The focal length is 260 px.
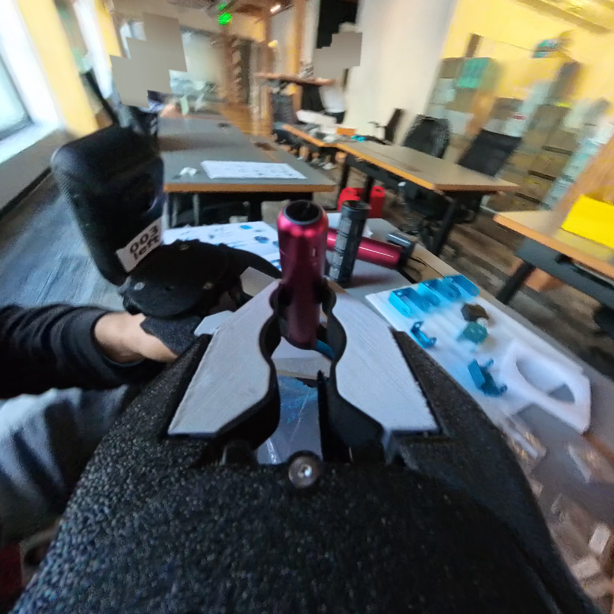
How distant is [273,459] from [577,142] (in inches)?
181.01

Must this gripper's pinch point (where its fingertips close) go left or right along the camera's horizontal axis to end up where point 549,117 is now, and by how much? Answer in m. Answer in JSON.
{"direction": "right", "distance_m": 2.948}

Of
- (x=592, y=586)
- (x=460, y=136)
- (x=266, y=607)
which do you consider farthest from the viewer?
(x=460, y=136)

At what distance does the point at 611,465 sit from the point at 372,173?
81.12 inches

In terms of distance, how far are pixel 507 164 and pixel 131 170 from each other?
489.4cm

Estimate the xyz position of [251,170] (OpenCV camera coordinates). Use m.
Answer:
(-0.267, -0.655, 1.241)

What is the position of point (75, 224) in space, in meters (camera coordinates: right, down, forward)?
(-1.919, -0.685, 2.133)

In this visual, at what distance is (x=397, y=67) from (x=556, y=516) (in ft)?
22.000

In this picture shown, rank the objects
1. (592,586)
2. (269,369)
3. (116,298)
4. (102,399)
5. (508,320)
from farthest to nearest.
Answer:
1. (116,298)
2. (508,320)
3. (102,399)
4. (592,586)
5. (269,369)

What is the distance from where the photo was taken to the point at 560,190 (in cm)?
314.1

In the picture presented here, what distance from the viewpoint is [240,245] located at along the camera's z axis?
0.653 meters

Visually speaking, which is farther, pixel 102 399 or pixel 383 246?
pixel 383 246

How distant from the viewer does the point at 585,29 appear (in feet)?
9.077

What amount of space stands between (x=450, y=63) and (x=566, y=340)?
4.627 metres

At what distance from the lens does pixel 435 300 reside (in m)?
0.568

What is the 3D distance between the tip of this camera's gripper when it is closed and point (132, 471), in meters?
0.115

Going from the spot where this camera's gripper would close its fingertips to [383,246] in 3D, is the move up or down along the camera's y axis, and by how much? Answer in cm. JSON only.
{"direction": "up", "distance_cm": 13.9}

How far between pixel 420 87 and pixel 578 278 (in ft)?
17.211

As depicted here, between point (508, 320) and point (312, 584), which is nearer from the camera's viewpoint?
point (312, 584)

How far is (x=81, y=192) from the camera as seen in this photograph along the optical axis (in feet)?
0.373

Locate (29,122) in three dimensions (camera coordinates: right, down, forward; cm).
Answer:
(-339.8, -226.3, 315.1)

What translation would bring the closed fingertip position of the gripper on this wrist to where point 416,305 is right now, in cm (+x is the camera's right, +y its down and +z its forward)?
(24.0, 1.3, 41.3)

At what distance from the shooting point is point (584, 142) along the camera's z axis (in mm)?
2897

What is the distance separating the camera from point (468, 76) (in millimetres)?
3830

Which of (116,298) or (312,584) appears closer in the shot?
(312,584)

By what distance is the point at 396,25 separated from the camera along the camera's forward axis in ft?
15.341

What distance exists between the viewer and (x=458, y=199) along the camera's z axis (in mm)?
1670
